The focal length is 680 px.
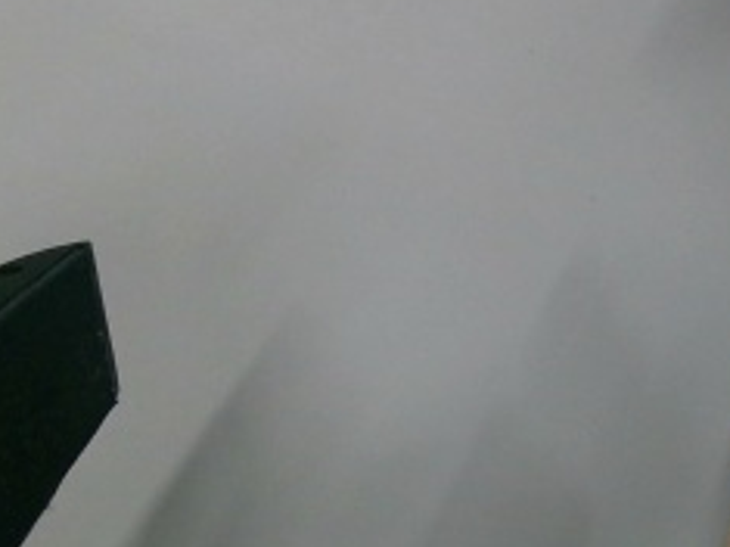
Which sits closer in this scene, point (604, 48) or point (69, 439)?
point (69, 439)

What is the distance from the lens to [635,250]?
0.14 meters

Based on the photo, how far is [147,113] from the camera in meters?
0.16

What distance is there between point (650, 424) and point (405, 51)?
0.11m

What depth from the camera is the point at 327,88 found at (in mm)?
169

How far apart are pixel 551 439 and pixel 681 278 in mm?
48

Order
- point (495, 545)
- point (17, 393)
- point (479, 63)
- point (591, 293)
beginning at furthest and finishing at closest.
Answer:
point (479, 63)
point (591, 293)
point (495, 545)
point (17, 393)

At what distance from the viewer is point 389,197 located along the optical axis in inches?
5.97

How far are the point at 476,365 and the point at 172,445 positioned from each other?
5.9 centimetres

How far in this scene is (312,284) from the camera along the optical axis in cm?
14.0

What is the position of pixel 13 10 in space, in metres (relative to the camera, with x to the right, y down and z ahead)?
(-0.093, -0.069, 0.183)

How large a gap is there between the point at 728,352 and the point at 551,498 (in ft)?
0.16

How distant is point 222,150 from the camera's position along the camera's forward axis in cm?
15.9

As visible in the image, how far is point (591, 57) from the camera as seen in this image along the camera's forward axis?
175 millimetres

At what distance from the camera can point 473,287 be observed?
0.14m

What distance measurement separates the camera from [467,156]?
15.8cm

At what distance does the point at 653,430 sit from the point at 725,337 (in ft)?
0.09

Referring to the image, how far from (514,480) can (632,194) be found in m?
0.07

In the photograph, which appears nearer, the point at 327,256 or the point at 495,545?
the point at 495,545

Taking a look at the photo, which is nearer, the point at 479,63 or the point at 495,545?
the point at 495,545

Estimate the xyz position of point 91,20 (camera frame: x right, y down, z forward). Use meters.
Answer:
(-0.072, -0.067, 0.181)

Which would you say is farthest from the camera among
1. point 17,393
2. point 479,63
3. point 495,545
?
point 479,63

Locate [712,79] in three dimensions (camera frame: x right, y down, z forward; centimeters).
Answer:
(9.0, -5.0, 17.1)
